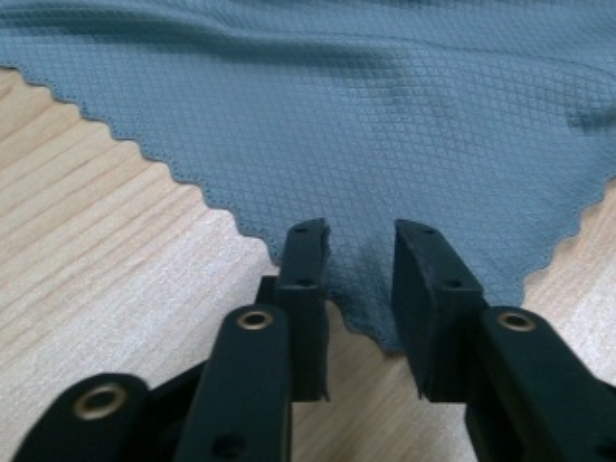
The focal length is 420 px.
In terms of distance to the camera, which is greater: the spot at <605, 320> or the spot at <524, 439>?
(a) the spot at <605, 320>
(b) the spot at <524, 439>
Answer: (a) the spot at <605, 320>
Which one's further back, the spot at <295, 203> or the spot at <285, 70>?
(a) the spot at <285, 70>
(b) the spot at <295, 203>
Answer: (a) the spot at <285, 70>
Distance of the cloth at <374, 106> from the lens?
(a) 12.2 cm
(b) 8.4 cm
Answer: (a) 12.2 cm
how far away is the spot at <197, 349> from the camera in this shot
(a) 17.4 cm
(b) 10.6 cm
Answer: (b) 10.6 cm
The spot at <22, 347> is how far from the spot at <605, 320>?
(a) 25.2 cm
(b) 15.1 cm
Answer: (b) 15.1 cm
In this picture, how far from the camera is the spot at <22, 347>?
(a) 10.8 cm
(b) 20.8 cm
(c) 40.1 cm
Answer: (a) 10.8 cm
